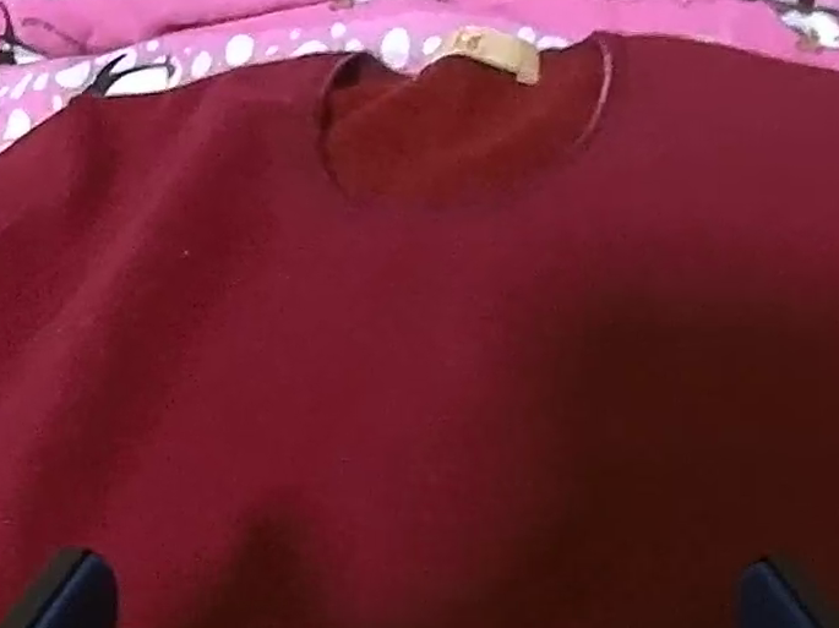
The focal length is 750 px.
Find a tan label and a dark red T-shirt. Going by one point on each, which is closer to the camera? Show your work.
Tan label: at (494, 52), depth ≈ 24.9 cm
Dark red T-shirt: at (457, 360), depth ≈ 17.5 cm
Compare the depths: 17.5 < 24.9
Answer: dark red T-shirt
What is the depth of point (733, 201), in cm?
19.1
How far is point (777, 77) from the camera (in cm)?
21.9
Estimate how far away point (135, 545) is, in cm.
15.2
